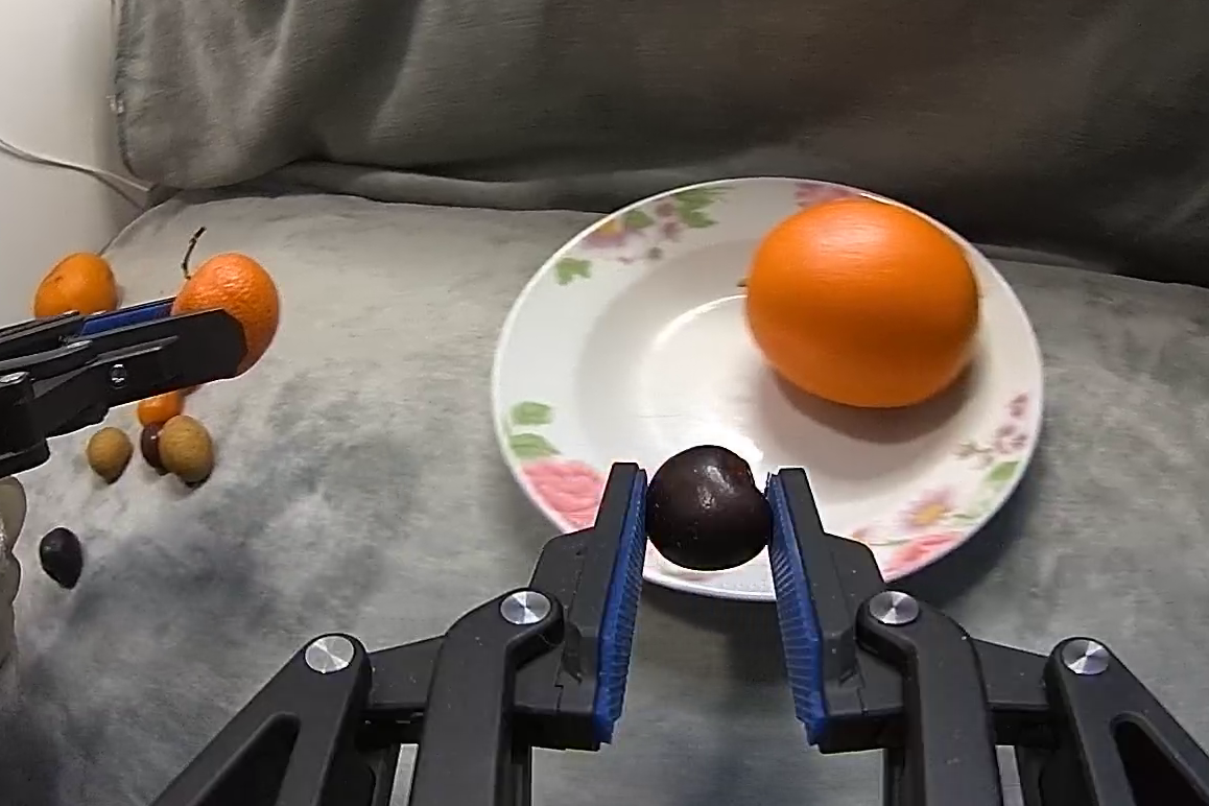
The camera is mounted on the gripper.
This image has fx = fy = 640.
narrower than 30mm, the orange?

No

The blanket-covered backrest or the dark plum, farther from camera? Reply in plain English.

The blanket-covered backrest is further.

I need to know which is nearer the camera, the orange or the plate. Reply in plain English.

It looks like the orange is nearer.

